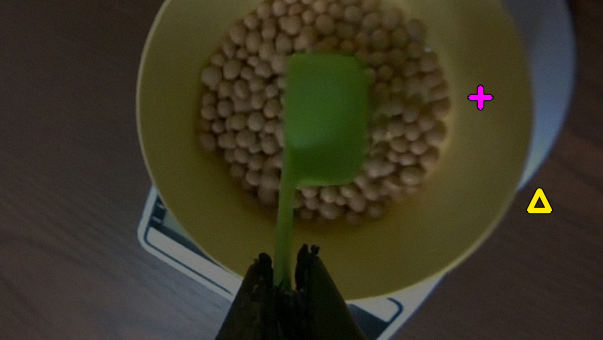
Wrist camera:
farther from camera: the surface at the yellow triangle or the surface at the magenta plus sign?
surface at the yellow triangle
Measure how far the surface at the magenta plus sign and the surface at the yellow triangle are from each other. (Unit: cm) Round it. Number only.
9
